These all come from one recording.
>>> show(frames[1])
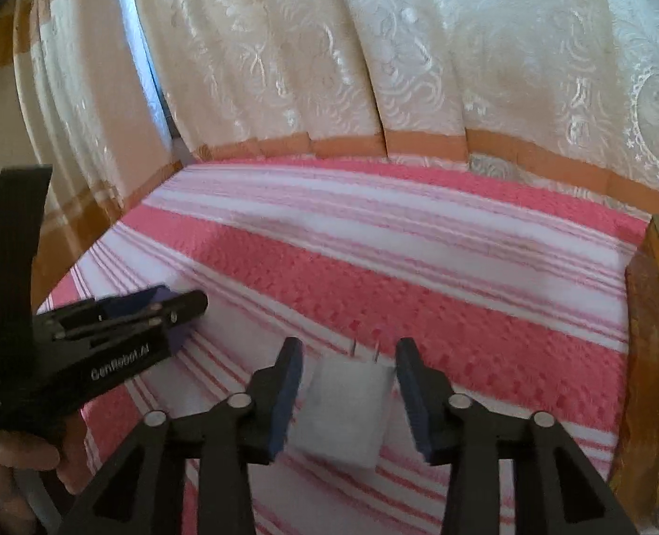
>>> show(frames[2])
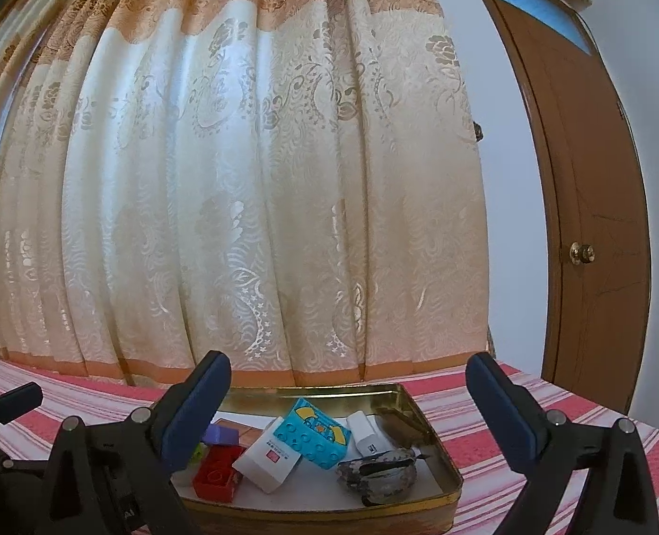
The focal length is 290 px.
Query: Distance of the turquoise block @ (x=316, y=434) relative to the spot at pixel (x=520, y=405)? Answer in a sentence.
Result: The straight-line distance between the spot at pixel (x=520, y=405) and the turquoise block @ (x=316, y=434) is 20.4 centimetres.
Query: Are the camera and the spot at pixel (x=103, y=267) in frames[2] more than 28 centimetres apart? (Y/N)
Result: Y.
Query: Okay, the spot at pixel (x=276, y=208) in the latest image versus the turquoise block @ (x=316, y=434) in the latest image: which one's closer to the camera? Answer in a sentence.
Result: Between the spot at pixel (x=276, y=208) in the latest image and the turquoise block @ (x=316, y=434) in the latest image, the lens is nearest to the turquoise block @ (x=316, y=434) in the latest image.
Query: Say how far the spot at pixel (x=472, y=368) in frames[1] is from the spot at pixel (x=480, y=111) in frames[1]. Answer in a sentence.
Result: The distance of the spot at pixel (x=472, y=368) in frames[1] from the spot at pixel (x=480, y=111) in frames[1] is about 24.5 centimetres.
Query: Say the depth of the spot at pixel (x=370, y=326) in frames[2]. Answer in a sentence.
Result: The spot at pixel (x=370, y=326) in frames[2] appears at a camera distance of 43.4 centimetres.
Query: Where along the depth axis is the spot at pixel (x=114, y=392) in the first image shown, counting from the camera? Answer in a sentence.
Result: Seen from the camera, the spot at pixel (x=114, y=392) in the first image shown lies at a depth of 15.8 centimetres.
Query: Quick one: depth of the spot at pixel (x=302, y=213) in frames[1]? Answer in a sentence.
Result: The spot at pixel (x=302, y=213) in frames[1] is at a depth of 26.3 centimetres.
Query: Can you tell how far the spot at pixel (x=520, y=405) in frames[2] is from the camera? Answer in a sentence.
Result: By my estimate, the spot at pixel (x=520, y=405) in frames[2] is 6.6 centimetres from the camera.
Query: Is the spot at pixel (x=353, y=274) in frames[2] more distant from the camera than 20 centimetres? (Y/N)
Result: Y.
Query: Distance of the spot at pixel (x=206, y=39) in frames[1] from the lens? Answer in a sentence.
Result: Relative to the camera, the spot at pixel (x=206, y=39) in frames[1] sits at a depth of 27.3 centimetres.
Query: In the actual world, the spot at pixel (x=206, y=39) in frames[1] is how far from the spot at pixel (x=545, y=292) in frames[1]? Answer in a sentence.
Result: Taking depth into account, the spot at pixel (x=206, y=39) in frames[1] and the spot at pixel (x=545, y=292) in frames[1] are 45.9 centimetres apart.
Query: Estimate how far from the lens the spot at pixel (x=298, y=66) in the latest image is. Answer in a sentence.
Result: The distance from the camera to the spot at pixel (x=298, y=66) in the latest image is 40.8 centimetres.
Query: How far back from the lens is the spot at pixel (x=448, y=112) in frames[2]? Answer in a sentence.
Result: The spot at pixel (x=448, y=112) in frames[2] sits 40.9 centimetres from the camera.
